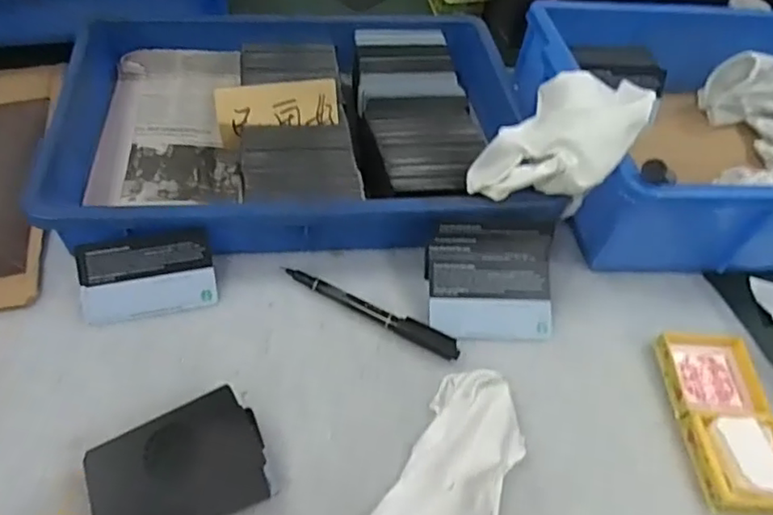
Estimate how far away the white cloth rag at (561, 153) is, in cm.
42.9
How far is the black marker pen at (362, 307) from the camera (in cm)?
41.5
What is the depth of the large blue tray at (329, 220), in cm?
49.3
